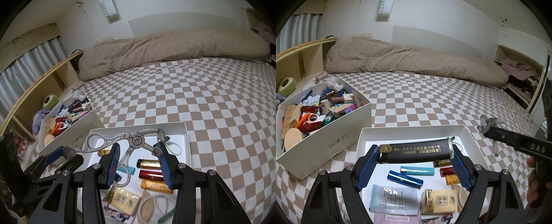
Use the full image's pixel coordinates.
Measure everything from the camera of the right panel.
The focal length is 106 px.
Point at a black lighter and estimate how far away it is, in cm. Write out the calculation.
Position in the image: (416, 153)
Opposite edges: (414, 142), (416, 163)
Span in pixels = √((416 − 414)² + (163 − 142)²) = 21 px
True span ≈ 2.1 cm
Distance = focal length × true span / span in pixels = 106 × 2.1 / 21 = 10.6 cm
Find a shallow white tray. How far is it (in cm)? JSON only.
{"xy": [414, 129], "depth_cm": 29.3}
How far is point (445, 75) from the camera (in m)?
0.801
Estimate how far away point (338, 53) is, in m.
0.546
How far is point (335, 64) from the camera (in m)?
0.560
